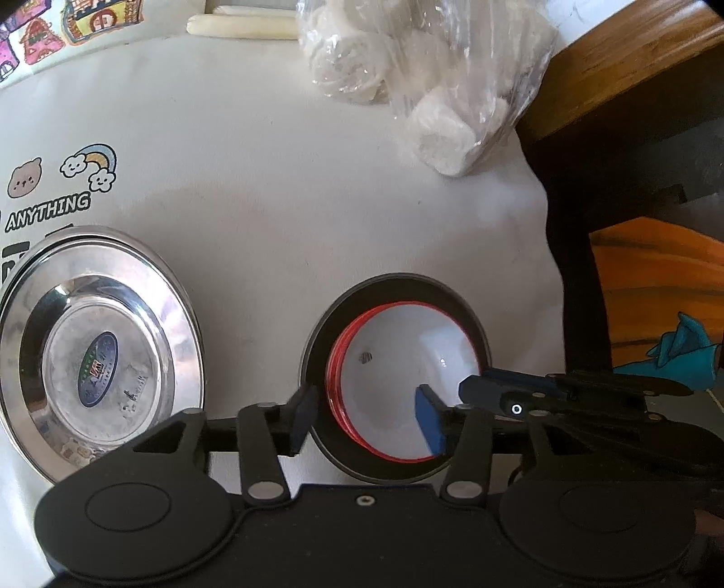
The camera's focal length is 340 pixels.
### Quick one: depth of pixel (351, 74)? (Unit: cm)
22.0 cm.

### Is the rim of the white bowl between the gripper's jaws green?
No, the rim is red.

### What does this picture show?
A black gripper is above a covered table that holds a white bowl inside a dark round dish, shiny metal dishware and a clear plastic bag of pale items.

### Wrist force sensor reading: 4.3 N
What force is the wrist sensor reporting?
4.3 N

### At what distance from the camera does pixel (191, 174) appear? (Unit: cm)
20.5 cm.

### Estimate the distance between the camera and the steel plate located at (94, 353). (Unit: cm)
16.3 cm.

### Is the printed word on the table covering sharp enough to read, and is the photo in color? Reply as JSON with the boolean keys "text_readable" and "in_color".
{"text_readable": true, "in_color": true}

